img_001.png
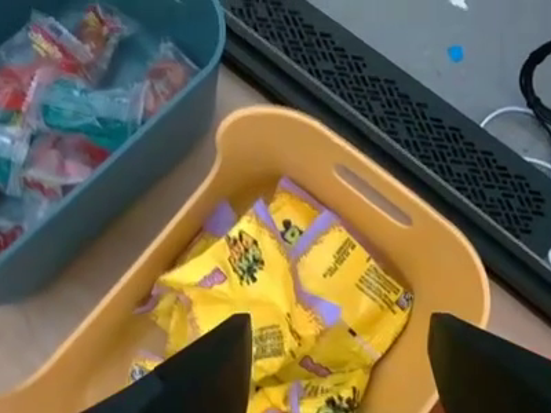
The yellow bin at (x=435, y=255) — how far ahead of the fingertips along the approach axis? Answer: The approach depth from the fingertips to the yellow bin at (x=435, y=255) is about 0.095 metres.
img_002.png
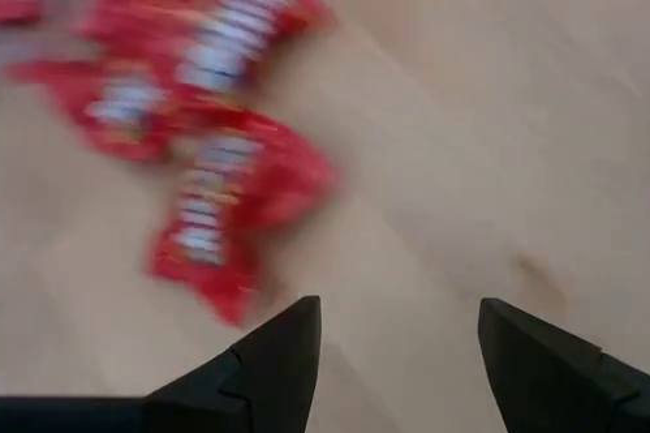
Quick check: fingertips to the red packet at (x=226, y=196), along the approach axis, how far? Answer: In the gripper's forward direction, the gap from the tips to the red packet at (x=226, y=196) measures 0.052 metres.
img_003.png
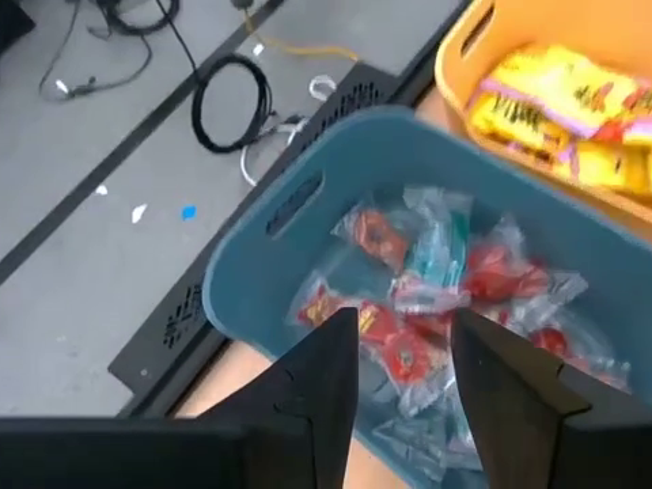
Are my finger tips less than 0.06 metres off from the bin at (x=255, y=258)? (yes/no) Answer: no
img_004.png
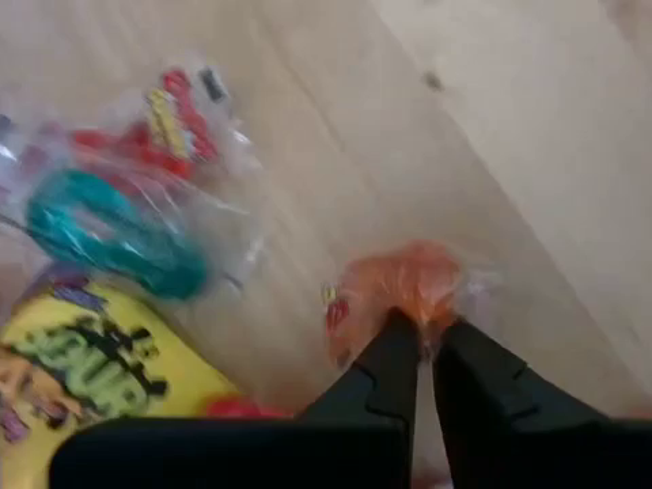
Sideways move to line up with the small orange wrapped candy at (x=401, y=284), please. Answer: The off-center distance of the small orange wrapped candy at (x=401, y=284) from the gripper centerline is 0.006 metres to the left.
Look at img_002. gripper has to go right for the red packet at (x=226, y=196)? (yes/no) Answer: no
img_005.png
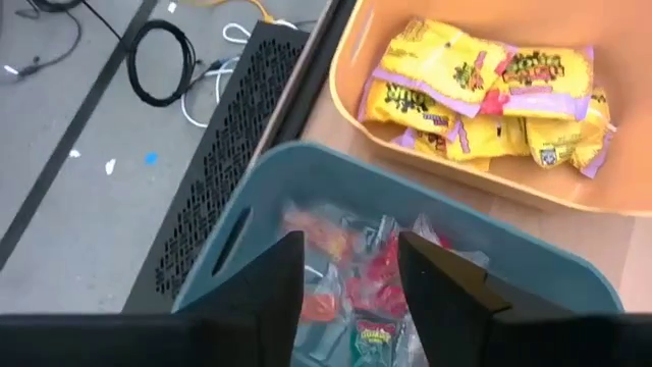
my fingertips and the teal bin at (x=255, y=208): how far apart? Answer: From the fingertips, the distance to the teal bin at (x=255, y=208) comes to 0.109 metres.
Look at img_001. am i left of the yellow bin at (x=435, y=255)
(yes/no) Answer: yes
